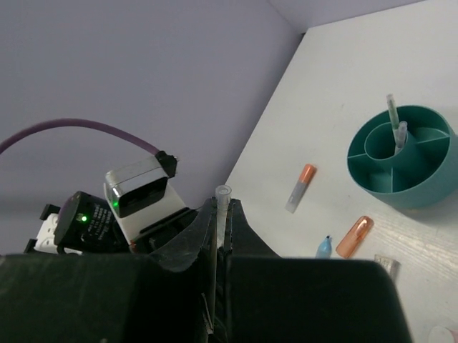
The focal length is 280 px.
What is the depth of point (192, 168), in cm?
90.0
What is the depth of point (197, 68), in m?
0.827
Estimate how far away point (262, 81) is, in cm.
93.9
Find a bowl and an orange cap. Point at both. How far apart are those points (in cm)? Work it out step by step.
Bowl: at (401, 158), depth ~ 39.0 cm
Orange cap: at (308, 173), depth ~ 63.8 cm
Difference across the image ~ 7.1 cm
Depth difference = 63.8 - 39.0 = 24.8 cm
Straight-line distance = sqrt(difference across the image**2 + depth difference**2) = sqrt(7.1**2 + 24.8**2) = 25.8 cm
